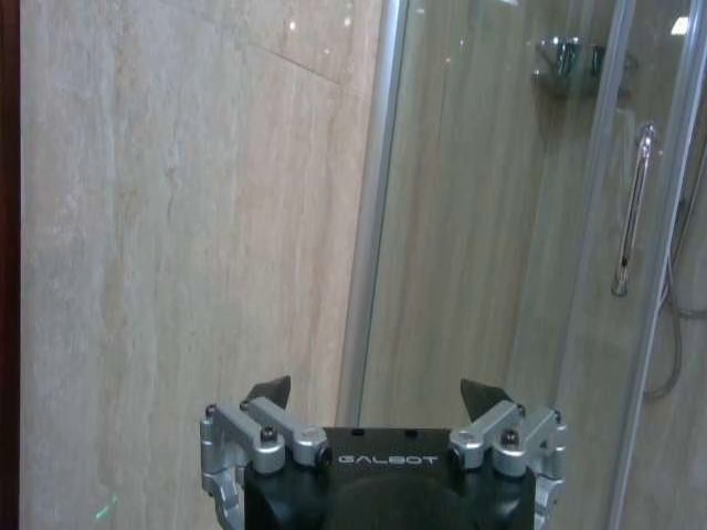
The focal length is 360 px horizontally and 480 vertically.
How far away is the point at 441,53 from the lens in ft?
2.052

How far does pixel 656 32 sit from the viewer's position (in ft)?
1.339

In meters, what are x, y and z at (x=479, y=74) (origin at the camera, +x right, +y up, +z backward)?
(0.198, 0.235, -0.575)

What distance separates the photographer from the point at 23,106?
384 millimetres

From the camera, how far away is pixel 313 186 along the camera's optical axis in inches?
24.73

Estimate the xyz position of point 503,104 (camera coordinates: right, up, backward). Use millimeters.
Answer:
(223, 189, -547)

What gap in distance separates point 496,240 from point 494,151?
0.103 meters

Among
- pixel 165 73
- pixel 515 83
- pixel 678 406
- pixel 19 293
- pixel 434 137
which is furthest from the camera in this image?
pixel 678 406

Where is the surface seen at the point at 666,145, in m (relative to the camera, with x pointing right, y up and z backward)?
(0.360, 0.109, -0.415)

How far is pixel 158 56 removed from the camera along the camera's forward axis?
1.487 feet

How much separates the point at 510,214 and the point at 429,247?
0.477ft

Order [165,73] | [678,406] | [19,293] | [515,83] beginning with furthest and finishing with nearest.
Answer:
1. [678,406]
2. [515,83]
3. [165,73]
4. [19,293]

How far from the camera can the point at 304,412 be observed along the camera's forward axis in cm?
69.7

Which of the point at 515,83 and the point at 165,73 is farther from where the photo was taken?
the point at 515,83

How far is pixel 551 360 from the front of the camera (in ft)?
1.586

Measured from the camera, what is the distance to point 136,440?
1.669ft

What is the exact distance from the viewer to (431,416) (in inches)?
24.38

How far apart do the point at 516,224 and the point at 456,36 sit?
267 mm

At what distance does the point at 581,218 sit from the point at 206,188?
0.511m

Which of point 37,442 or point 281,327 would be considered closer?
point 37,442

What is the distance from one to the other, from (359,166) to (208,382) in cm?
39.0

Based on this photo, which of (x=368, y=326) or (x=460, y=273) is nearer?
(x=460, y=273)
